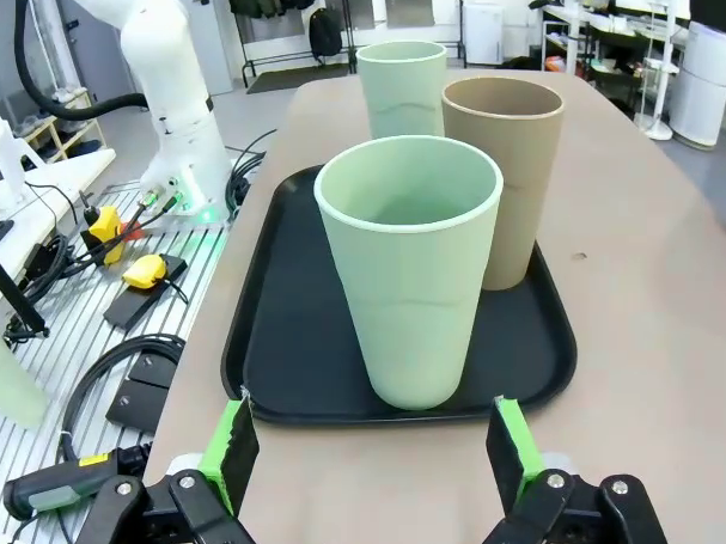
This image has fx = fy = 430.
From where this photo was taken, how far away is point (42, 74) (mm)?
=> I'd estimate 2456 mm.
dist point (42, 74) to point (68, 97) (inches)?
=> 16.1 in
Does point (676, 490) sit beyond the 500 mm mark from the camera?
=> Nope.
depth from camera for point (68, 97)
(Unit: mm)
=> Depth: 2499 mm.
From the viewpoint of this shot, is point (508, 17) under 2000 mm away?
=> Nope.
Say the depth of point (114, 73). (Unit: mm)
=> 3848 mm, roughly.
